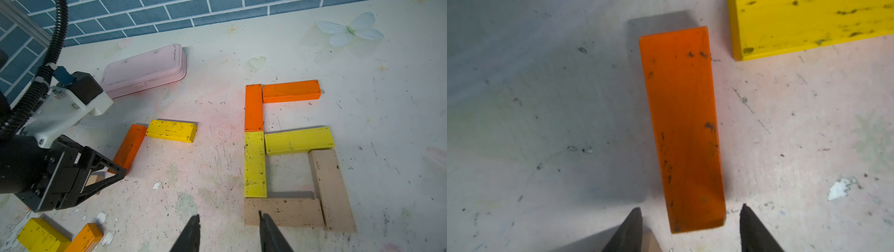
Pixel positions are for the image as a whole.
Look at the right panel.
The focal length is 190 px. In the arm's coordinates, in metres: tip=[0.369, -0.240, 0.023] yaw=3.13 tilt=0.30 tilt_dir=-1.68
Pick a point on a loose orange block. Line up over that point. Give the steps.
Loose orange block: at (683, 127)
Spot straight below the gripper: (690, 209)
Gap right in the image ~ -0.003 m
Gap up in the image ~ 0.043 m
Image right, in the arm's axes = (cos(yaw), sin(yaw)) = (cos(3.13), sin(3.13)) = (-1.000, 0.012)
Image up, in the arm's axes = (-sin(yaw), cos(yaw)) = (-0.012, -1.000)
Move = gap right * image right + gap up * image up = -0.003 * (-1.000, 0.012) + 0.043 * (-0.012, -1.000) = (0.002, -0.043) m
Goal = tip + move = (0.369, -0.240) + (0.002, -0.043) = (0.371, -0.283) m
Distance to move = sqrt(0.002**2 + (-0.043)**2) = 0.043 m
Lined up to begin with (within 0.02 m)? 0.043 >= 0.02, so no
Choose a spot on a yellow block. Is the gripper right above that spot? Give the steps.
Yellow block: at (845, 2)
Spot straight below the gripper: (690, 209)
Gap right in the image ~ 0.061 m
Gap up in the image ~ 0.090 m
Image right, in the arm's axes = (cos(yaw), sin(yaw)) = (cos(3.13), sin(3.13)) = (-1.000, 0.012)
Image up, in the arm's axes = (-sin(yaw), cos(yaw)) = (-0.012, -1.000)
Move = gap right * image right + gap up * image up = 0.061 * (-1.000, 0.012) + 0.090 * (-0.012, -1.000) = (-0.062, -0.089) m
Goal = tip + move = (0.369, -0.240) + (-0.062, -0.089) = (0.307, -0.329) m
Distance to move = sqrt((-0.062)**2 + (-0.089)**2) = 0.108 m
Lined up (within 0.02 m)? 0.108 >= 0.02, so no
